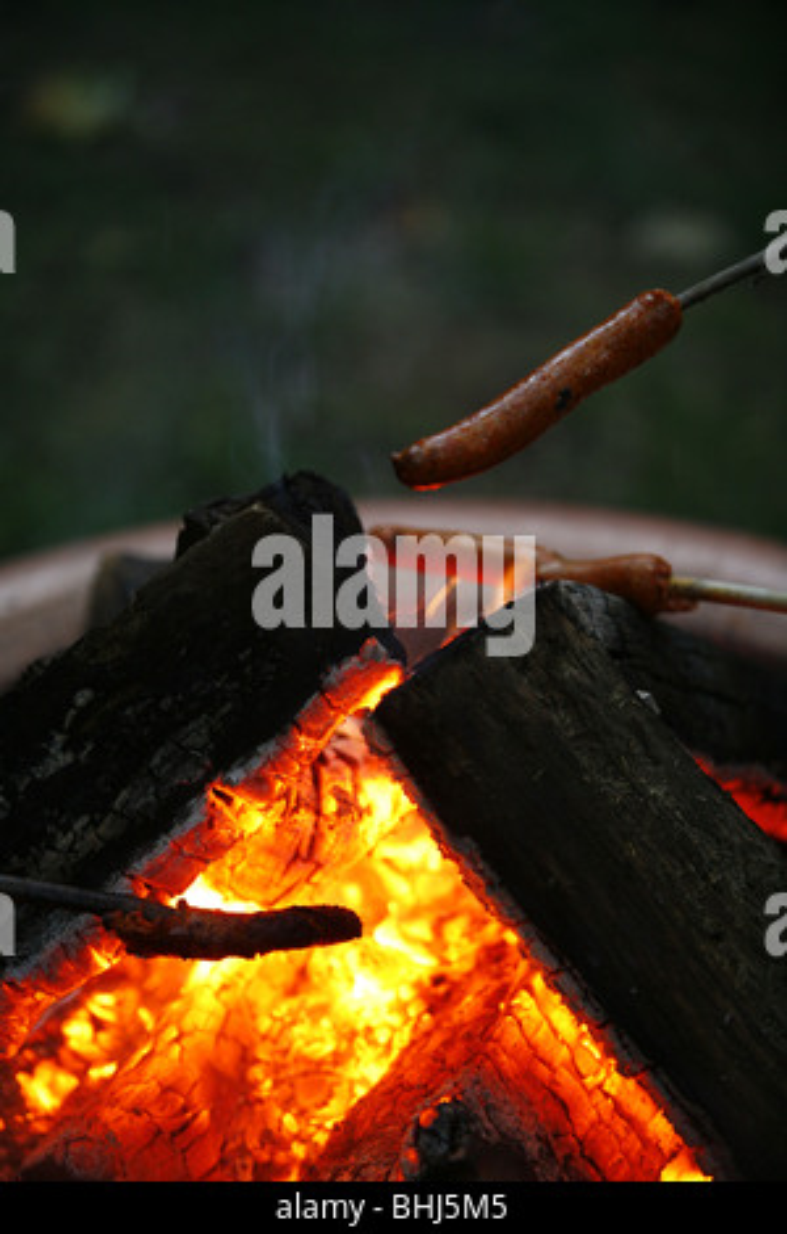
Need depth of the sausage on skewer located at <560, 384> from the camera. (Unit: centimetres) A rough figure will do. Use a full sentence. -> The camera sees the sausage on skewer located at <560, 384> at a depth of 51 cm.
Along its longest axis, how long is the sausage on skewer located at <560, 384>? (Unit: centimetres) A rough figure will do. Use a full sentence. -> The span of the sausage on skewer located at <560, 384> along its longest direction is 14 cm.
